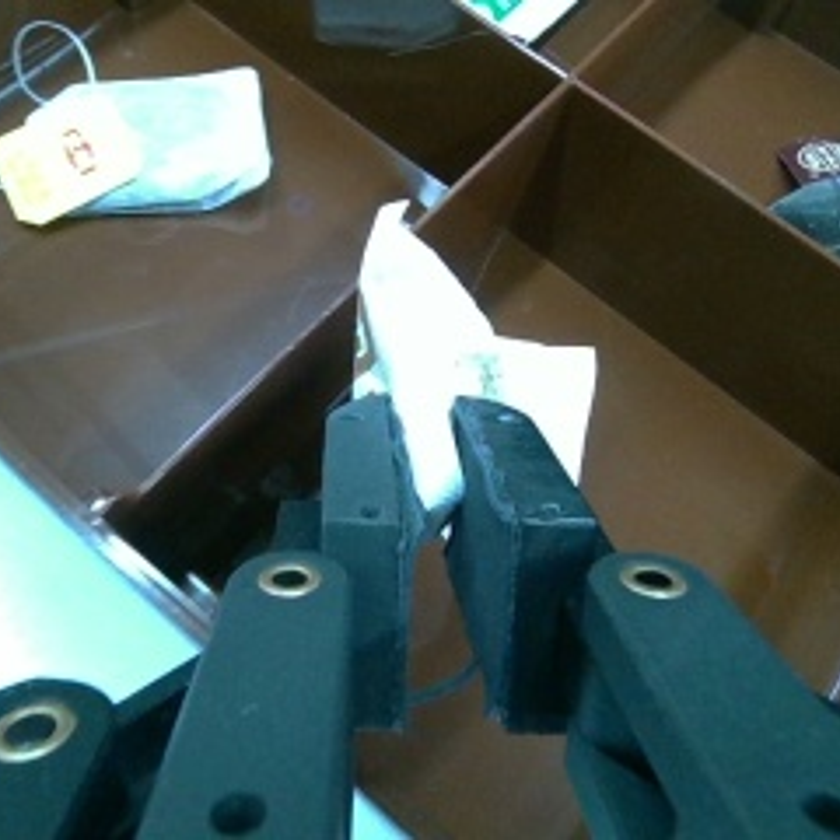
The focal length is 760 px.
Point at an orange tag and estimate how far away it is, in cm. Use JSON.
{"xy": [64, 159], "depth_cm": 17.8}
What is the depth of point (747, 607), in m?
0.160
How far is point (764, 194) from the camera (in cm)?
20.4
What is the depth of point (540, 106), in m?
0.148
